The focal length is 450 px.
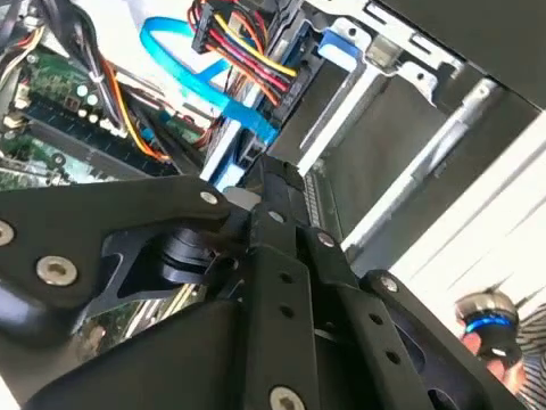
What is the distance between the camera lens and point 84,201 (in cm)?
9.0

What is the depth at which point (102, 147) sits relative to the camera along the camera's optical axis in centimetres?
34.2

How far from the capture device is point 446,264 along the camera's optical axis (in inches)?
17.82

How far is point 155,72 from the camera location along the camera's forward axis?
0.351m

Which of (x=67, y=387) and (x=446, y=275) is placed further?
(x=446, y=275)

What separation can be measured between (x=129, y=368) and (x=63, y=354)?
0.013 m

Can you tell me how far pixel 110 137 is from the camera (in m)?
0.352

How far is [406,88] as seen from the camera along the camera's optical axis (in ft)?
0.993

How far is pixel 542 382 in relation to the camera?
75.0 cm

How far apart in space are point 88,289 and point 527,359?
0.864 meters

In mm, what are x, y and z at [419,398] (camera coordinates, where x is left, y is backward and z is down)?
(-26, -82, 35)

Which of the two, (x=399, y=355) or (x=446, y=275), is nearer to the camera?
(x=399, y=355)

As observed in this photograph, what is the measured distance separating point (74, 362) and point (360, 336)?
0.054 meters

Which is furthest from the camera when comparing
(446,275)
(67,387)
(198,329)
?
(446,275)

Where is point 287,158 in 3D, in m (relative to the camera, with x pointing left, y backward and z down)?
(-0.007, -0.224, -0.023)

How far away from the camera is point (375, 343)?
90mm

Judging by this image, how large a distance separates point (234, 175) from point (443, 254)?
29.5cm

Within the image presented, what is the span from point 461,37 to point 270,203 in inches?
4.03

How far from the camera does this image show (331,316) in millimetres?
106

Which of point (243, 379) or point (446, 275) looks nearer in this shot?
point (243, 379)

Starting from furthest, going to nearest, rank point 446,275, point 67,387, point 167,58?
1. point 446,275
2. point 167,58
3. point 67,387

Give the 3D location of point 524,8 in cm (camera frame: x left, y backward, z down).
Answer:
(-9.2, -17.0, -7.2)

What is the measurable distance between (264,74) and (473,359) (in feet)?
0.461
